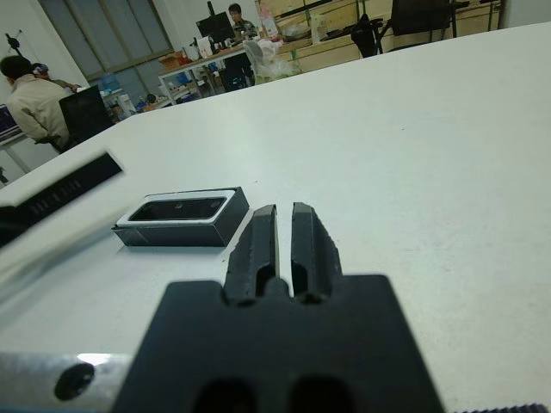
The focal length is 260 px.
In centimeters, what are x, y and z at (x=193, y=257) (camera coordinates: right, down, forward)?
(-6.7, 2.7, 18.9)

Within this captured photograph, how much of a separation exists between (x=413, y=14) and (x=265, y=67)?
127.2cm

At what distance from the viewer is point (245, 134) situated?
15.07 inches

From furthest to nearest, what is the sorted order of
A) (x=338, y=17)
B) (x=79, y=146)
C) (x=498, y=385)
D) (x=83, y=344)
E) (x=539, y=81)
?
(x=338, y=17)
(x=79, y=146)
(x=539, y=81)
(x=83, y=344)
(x=498, y=385)

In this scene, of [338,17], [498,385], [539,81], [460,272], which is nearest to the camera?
[498,385]

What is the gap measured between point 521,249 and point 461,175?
7.1cm

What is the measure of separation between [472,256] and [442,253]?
13 mm

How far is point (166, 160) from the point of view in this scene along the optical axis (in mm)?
393

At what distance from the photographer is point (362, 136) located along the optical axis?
270 millimetres

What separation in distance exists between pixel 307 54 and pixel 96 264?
279.7 centimetres

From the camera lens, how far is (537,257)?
0.118 metres

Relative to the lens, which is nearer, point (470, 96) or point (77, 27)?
point (470, 96)

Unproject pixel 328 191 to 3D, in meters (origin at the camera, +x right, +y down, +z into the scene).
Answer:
(0.036, -0.024, 0.208)

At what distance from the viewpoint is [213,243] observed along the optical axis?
191 millimetres

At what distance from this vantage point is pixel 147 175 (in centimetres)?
36.4

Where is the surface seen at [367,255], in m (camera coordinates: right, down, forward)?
(0.048, 0.020, 0.147)

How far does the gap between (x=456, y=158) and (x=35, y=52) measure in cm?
445.4

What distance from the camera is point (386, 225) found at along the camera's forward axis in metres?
0.161

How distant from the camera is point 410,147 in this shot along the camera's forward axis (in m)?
0.226

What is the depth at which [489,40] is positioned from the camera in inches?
16.79

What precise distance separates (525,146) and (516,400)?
18.1 cm

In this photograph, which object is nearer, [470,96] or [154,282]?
[154,282]

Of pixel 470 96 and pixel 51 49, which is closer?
pixel 470 96
